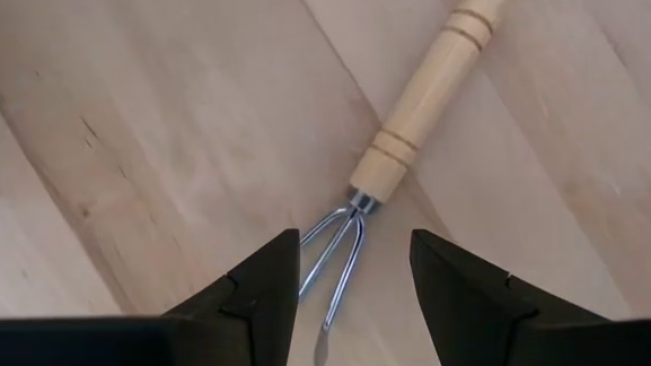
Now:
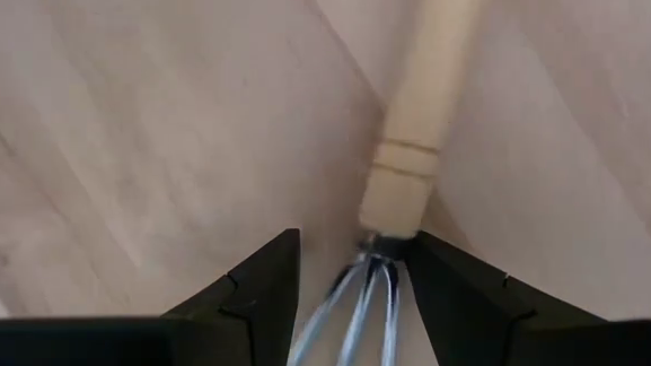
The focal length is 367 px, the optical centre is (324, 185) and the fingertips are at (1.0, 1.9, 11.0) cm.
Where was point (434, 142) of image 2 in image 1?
[416, 142]
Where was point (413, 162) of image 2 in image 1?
[399, 150]
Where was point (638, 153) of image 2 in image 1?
[553, 142]
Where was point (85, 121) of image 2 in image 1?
[150, 110]
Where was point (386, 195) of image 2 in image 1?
[373, 168]
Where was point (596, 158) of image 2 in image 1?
[524, 146]
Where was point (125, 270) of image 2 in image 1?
[177, 221]
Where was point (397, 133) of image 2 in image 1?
[392, 127]
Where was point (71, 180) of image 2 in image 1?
[137, 152]
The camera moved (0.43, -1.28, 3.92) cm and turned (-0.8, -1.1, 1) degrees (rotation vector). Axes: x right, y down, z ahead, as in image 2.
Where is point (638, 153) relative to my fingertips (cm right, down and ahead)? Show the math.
Same point in image 1: (553, 142)
Lens distortion: small
Without the rotation = (553, 142) rotated by (0.8, 1.1, -1) degrees = (562, 132)
Disparity in x = 562 - 638 = -76 px
Pixels from centre = 562 - 324 = 238 px
Depth = (focal length * move right - pixels from centre * move ahead) / disparity = (367 * 0.43 - 238 * 3.92) / (-76) = (157.81 - 932.96) / (-76) = -775.15 / (-76) = 10.2 cm
Right of the camera ≈ 8.9 cm
Down from the camera ≈ -0.9 cm
Offset = (right, down, depth) - fingertips = (8.9, -0.9, 10.2) - (1.0, 1.9, 11.0) = (7.9, -2.8, -0.8) cm
Is that point where the fingertips would close? no
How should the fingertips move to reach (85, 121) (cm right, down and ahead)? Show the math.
Same point in image 1: (150, 110)
Lens distortion: small
Without the rotation = (150, 110) rotated by (0.8, 1.1, -1) degrees = (157, 108)
Disparity in x = 157 - 85 = 72 px
Pixels from centre = 157 - 324 = -167 px
Depth = (focal length * move right - pixels from centre * move ahead) / disparity = (367 * 0.43 - (-167) * 3.92) / 72 = (157.81 - (-654.64)) / 72 = 812.45 / 72 = 11.3 cm
Right of the camera = (x - centre x) * depth / focal length = (85 - 324) * 11.3 / 367 = -7.4 cm
Down from the camera = (y - centre y) * depth / focal length = (121 - 185) * 11.3 / 367 = -2.0 cm
Offset = (right, down, depth) - fingertips = (-7.4, -2.0, 11.3) - (1.0, 1.9, 11.0) = (-8.4, -3.9, 0.3) cm
Is that point where the fingertips would close? no
